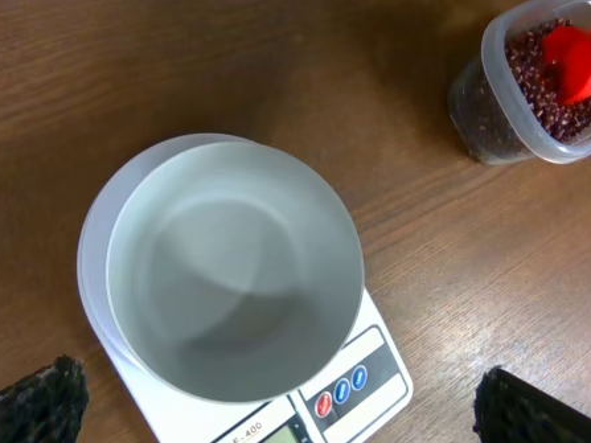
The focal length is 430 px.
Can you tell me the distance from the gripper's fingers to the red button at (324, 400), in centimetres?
Estimated at 18.4 cm.
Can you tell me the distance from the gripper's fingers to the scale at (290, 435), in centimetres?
Estimated at 18.1 cm.
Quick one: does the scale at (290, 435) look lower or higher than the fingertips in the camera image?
In the camera image, the scale at (290, 435) appears lower than the fingertips.
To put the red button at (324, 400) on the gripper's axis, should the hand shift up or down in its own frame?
It's down in the gripper's frame.
